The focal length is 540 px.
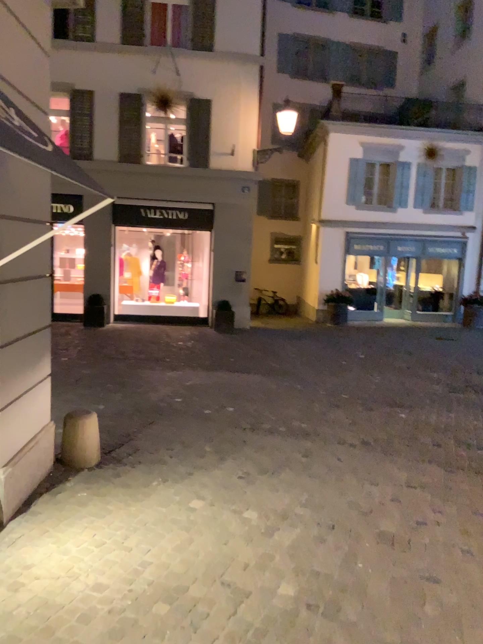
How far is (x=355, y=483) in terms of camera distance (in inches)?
171

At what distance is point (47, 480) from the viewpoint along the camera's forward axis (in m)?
4.05

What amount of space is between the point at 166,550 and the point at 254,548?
531 mm

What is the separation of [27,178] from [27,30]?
0.96m

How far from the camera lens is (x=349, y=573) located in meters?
3.05

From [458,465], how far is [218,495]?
7.53 ft

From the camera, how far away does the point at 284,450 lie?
16.3 feet

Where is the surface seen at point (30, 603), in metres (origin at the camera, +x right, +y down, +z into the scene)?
(-1.03, 1.41, 2.61)

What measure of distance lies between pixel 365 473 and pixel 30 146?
3696 mm

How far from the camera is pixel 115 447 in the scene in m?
4.81

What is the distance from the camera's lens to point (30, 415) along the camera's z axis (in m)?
3.83

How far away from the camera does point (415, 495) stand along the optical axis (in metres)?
4.20

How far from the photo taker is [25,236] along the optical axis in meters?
3.72

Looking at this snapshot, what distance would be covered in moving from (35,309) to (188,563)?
2.06 meters

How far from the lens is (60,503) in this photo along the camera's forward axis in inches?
146

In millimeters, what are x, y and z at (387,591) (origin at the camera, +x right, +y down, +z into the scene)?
(797, 1499, 2902)

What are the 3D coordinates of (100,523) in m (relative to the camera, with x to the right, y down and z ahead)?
(-0.90, 1.35, 3.45)
